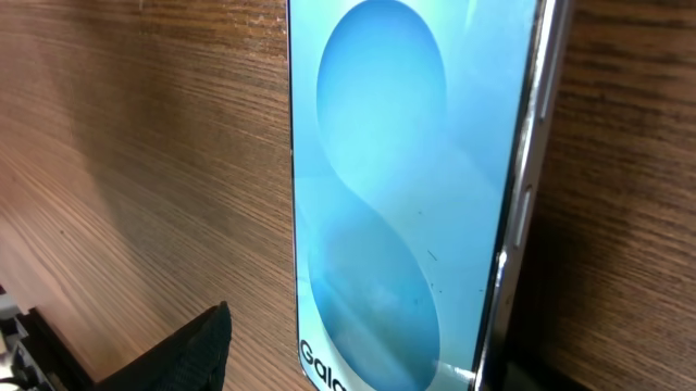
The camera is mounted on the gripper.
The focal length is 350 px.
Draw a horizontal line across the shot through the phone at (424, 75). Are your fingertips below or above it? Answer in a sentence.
In the shot, the fingertips are below the phone at (424, 75).

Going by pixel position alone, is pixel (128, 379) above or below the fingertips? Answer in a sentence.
Pixel (128, 379) appears below the fingertips in the 2D image.

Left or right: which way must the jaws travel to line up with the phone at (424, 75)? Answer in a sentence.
To line up with the phone at (424, 75), the gripper must shift right.

